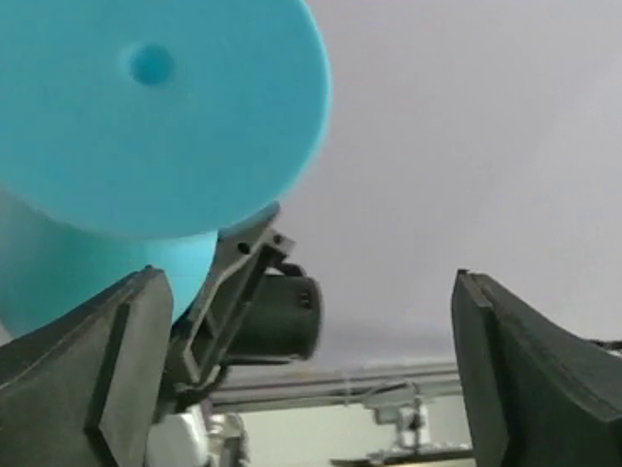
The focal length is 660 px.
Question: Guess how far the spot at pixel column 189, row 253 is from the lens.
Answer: Approx. 8.7 inches.

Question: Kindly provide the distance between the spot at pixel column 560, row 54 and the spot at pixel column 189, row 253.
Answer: Approx. 25.5 inches.

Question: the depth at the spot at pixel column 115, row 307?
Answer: Approx. 4.6 inches.

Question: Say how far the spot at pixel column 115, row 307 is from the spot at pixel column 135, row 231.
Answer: Approx. 0.6 inches.

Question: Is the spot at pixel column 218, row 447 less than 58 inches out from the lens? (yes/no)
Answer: Yes.

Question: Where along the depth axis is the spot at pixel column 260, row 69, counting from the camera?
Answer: Approx. 5.3 inches.

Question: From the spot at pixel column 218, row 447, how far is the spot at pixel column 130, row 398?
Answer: Approx. 25.2 inches.

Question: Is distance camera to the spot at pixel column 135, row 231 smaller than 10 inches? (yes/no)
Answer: Yes.

